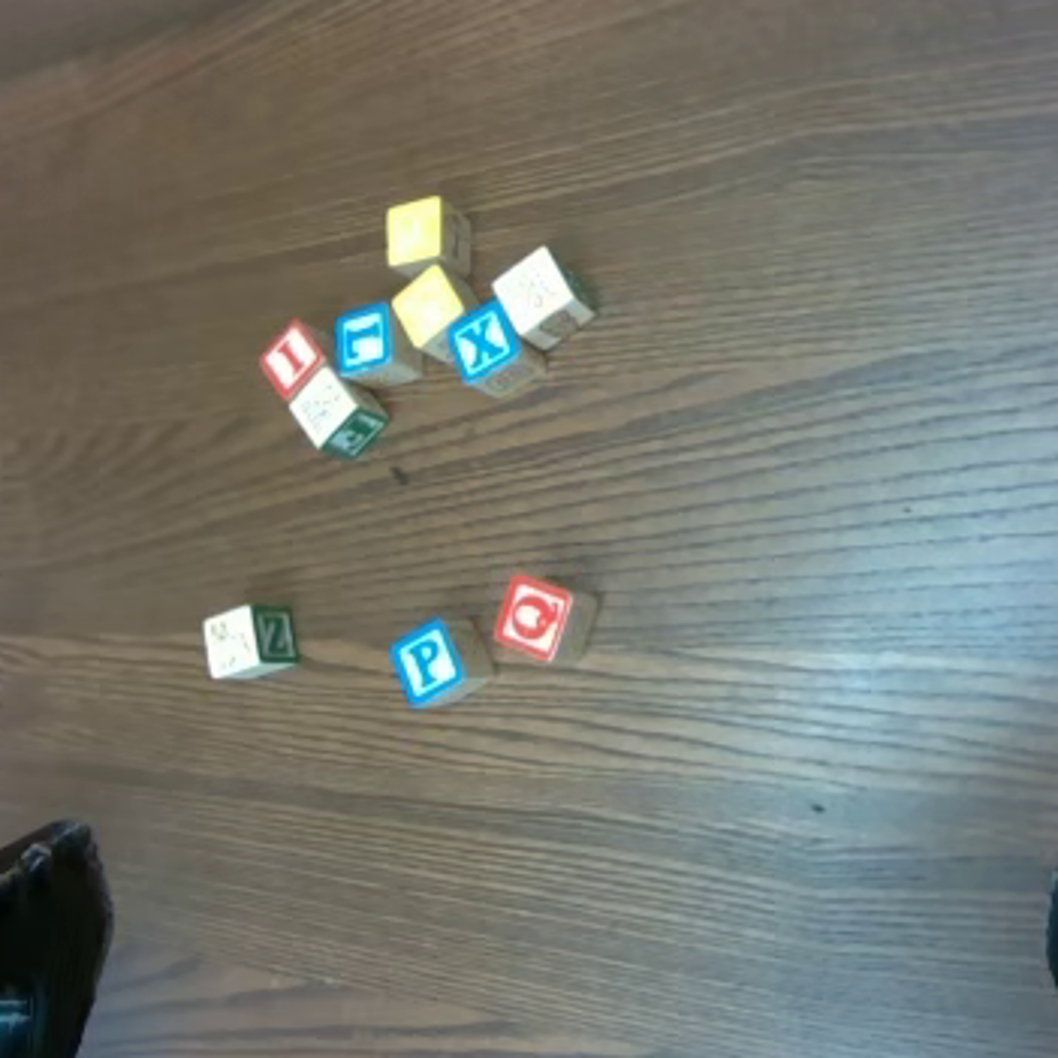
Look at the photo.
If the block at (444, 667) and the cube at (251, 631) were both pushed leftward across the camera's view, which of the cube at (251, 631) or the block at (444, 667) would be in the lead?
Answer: the cube
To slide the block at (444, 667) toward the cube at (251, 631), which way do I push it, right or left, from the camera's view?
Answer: left
